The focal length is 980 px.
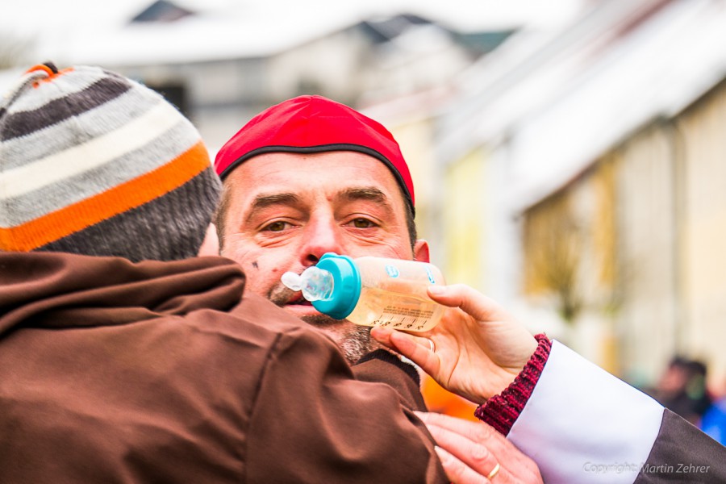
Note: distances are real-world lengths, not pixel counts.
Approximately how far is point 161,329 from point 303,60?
2631cm

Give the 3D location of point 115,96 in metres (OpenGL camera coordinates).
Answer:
(-0.49, 0.29, -1.92)

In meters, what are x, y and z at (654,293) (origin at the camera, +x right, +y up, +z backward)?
(4.61, -0.81, -15.43)

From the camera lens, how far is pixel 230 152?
11.0ft

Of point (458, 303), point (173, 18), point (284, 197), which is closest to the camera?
point (458, 303)

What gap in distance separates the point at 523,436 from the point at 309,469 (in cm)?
79

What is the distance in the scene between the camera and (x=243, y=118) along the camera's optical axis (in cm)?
2706

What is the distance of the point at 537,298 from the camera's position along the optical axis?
17703 mm

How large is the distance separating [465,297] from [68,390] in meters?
1.11

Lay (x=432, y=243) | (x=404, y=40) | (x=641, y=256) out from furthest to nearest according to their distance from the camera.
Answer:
(x=404, y=40), (x=432, y=243), (x=641, y=256)

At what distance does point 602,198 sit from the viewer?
16.5m

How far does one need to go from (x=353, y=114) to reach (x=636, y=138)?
43.9 feet

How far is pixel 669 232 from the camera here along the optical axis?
15141mm

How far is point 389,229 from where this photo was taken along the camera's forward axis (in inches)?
127

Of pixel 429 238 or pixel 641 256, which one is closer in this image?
pixel 641 256

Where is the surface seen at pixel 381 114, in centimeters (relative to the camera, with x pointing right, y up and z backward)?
(48, 322, -2455)

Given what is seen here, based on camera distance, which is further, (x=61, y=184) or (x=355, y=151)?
(x=355, y=151)

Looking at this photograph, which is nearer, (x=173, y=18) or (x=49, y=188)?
(x=49, y=188)

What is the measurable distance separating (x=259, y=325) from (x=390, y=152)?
162 cm

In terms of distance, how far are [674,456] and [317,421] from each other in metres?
1.03

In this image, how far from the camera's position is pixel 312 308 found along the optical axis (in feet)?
9.53

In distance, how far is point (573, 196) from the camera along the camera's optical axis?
17.3 metres

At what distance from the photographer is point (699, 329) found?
14188 mm
